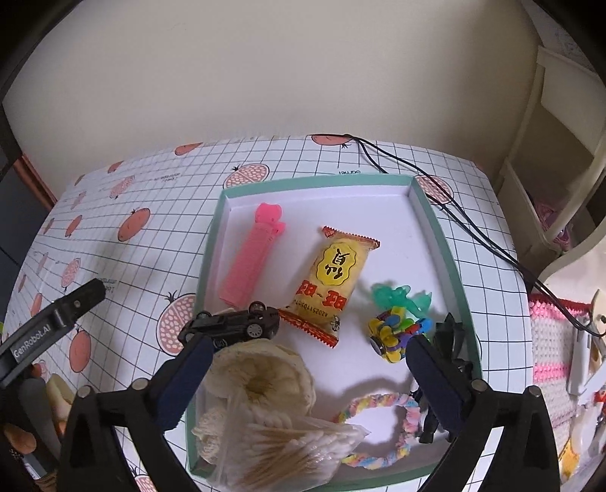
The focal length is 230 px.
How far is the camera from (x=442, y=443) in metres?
0.13

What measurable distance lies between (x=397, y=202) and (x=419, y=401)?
0.21m

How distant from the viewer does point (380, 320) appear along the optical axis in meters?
0.16

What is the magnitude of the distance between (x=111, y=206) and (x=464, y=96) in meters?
0.69

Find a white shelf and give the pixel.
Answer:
(549, 151)

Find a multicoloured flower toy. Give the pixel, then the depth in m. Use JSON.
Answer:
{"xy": [394, 333], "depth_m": 0.151}

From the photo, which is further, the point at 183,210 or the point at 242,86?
the point at 242,86

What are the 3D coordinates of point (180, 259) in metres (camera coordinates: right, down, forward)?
(-0.148, -0.009, 0.247)

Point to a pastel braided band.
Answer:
(379, 428)

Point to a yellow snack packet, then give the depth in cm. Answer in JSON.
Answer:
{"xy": [333, 284], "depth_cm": 18.2}

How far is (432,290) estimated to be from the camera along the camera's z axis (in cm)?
19.9

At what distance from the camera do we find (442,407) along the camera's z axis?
0.207 feet

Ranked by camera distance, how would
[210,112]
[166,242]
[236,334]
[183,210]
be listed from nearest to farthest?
1. [236,334]
2. [166,242]
3. [183,210]
4. [210,112]

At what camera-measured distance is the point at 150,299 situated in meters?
0.22

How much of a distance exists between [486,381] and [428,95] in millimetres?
416

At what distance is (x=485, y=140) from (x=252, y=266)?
0.47 metres

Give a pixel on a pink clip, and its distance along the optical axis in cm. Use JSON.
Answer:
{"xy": [250, 257], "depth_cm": 20.9}

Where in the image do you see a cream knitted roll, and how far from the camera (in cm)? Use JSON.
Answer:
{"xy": [261, 379], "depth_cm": 13.0}

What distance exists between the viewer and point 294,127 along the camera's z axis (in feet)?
1.27

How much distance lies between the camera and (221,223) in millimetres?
249

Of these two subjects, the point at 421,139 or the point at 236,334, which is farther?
the point at 421,139

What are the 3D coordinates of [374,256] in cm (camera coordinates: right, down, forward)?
(6.7, -1.0, 22.3)

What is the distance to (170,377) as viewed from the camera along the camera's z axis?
2.59 inches
